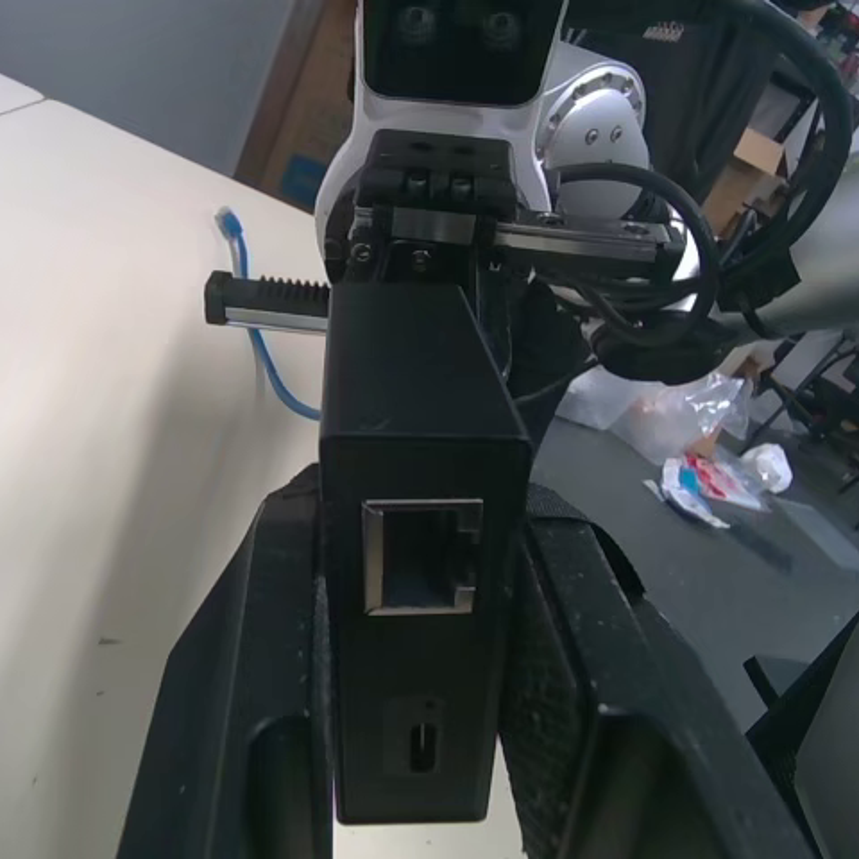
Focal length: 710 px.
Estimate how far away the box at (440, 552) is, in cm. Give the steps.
Real size ~ 1.9 cm
Opposite edges: (324, 552), (509, 552)
Size in the image = 509 - 324 = 185 px
Depth = focal length * real size / size in the image = 710 * 1.9 / 185 = 7.3 cm
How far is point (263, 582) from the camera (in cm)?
7.0
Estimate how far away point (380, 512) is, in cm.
7.1
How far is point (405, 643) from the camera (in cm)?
7.6
